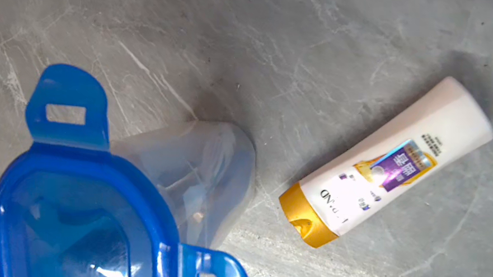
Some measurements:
The white bottle at (444,126) — how wide is it in reality in inches?
1.4 inches
Could you work out the distance between the blue lid at (89,262) and the white bottle at (444,126) in inches?
7.1 inches
The gold cap at (298,210) is how far from the camera in inches?
9.3 inches
